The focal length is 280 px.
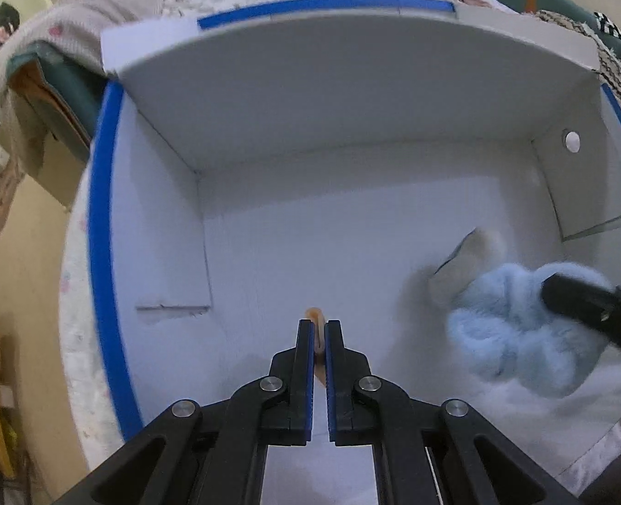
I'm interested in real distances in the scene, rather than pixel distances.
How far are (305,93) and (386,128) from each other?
0.076 meters

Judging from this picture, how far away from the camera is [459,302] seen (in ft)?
0.491

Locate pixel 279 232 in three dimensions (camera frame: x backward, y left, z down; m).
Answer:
(-0.205, 0.022, -0.014)

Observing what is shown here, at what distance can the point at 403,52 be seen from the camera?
11.7 centimetres

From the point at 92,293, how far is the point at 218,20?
339mm

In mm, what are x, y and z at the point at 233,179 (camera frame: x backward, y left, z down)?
(-212, 61, -58)

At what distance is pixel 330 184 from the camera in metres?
0.209

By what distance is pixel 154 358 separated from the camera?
0.106 metres

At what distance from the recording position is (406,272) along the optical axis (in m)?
0.197

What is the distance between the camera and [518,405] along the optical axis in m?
0.168

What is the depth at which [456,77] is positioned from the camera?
0.443 feet

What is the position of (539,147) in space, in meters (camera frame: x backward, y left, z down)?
(-0.204, -0.234, -0.109)

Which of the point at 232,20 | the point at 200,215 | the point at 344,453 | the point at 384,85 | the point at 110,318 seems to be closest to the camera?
the point at 110,318

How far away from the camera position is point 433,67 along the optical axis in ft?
0.419

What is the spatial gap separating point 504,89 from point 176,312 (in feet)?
0.849

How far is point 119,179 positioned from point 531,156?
1.089 feet

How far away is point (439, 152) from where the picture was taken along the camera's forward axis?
212 millimetres

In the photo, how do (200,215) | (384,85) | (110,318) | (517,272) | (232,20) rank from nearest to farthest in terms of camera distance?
(110,318)
(517,272)
(384,85)
(200,215)
(232,20)

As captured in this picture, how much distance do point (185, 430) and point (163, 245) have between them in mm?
107

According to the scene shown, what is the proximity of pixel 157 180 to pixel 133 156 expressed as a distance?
0.091 feet

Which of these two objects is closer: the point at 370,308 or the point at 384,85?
the point at 384,85

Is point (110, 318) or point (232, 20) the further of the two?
point (232, 20)
